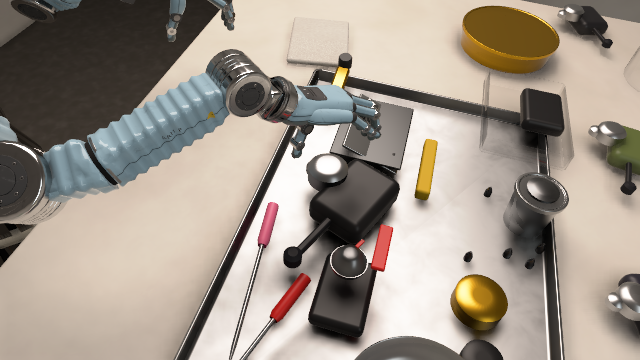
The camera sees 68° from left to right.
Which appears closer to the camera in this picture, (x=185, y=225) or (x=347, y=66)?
(x=185, y=225)

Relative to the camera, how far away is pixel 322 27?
1332 mm

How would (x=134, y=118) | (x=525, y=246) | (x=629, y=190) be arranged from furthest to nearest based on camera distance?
1. (x=629, y=190)
2. (x=525, y=246)
3. (x=134, y=118)

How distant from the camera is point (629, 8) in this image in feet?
8.07

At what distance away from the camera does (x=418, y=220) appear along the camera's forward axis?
2.981 feet

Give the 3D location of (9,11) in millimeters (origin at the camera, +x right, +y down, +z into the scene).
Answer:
(-1554, -843, 2361)

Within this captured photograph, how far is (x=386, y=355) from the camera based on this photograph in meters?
0.70

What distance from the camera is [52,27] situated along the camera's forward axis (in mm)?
2506

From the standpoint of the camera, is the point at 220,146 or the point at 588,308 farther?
the point at 220,146

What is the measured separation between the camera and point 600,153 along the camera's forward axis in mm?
1082

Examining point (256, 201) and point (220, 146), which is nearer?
point (256, 201)

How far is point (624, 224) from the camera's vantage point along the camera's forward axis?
946 millimetres

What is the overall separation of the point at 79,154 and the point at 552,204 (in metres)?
0.75

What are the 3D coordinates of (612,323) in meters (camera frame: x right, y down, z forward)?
(0.495, 0.243, 0.799)

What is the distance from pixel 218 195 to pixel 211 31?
0.59 metres

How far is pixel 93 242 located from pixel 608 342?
2.921ft

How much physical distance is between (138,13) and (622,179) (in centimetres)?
251.9

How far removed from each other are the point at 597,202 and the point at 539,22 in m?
0.62

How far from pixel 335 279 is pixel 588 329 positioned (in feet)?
1.42

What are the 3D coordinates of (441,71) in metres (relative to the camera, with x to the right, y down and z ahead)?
(0.323, -0.288, 1.254)

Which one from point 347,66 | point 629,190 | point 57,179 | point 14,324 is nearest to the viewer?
point 57,179

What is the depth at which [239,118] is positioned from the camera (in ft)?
3.53

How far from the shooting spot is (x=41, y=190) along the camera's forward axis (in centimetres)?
52.4
